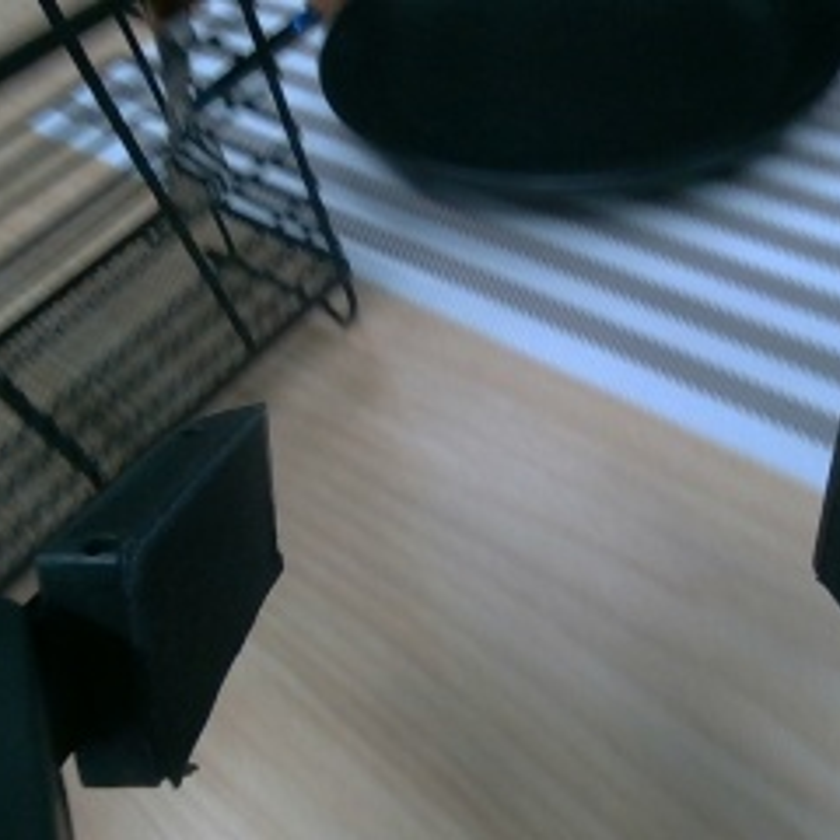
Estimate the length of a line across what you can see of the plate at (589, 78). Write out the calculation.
Actual span ≈ 17.9 cm
Edge pixels: (327, 99), (817, 99)
Span in the image = 817 − 327 = 490 px
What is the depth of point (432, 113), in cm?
31.1
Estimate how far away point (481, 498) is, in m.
0.22
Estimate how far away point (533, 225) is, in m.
0.28
